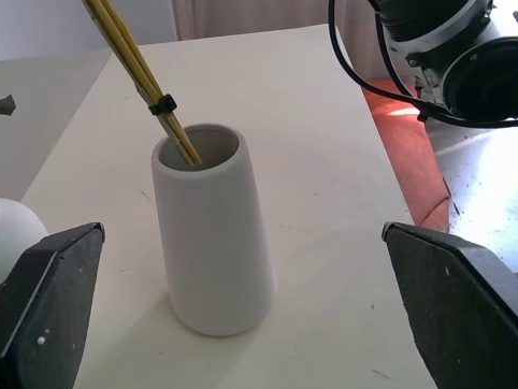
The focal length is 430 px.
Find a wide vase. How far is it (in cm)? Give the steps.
Location: (213, 239)
Endpoints: (161, 238), (261, 223)
Size in pixels = √((261 - 161)² + (238 - 223)²) = 101 px
Physical size ≈ 6.7 cm
Depth = focal length · physical size / size in pixels = 430 · 6.7 / 101 = 28.5 cm
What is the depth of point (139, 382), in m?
0.287
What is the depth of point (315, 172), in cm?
42.8
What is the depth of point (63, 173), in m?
0.494
